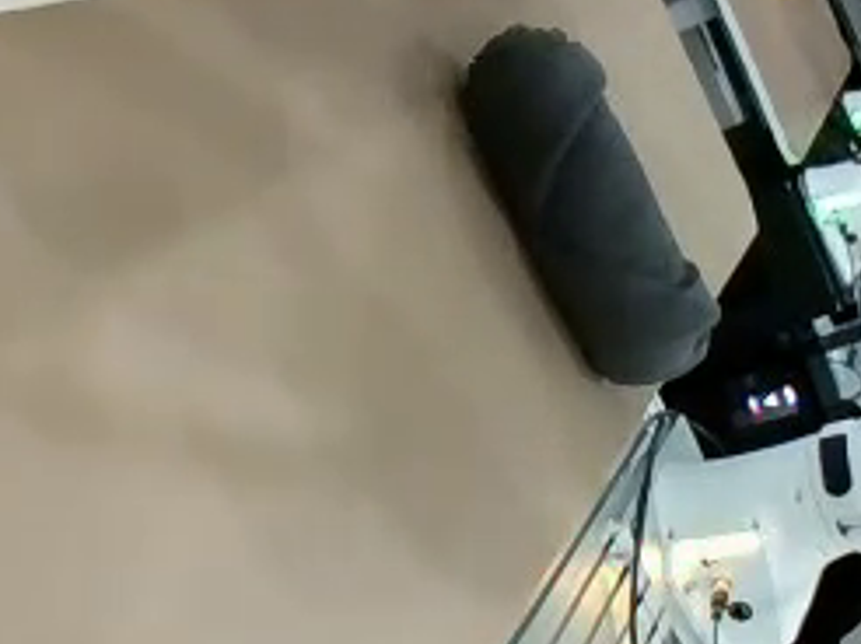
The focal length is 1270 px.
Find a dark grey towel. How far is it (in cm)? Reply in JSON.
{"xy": [638, 309], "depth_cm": 69.2}
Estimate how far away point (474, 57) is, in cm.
72.3
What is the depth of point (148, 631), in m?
0.380
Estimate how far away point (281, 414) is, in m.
0.471
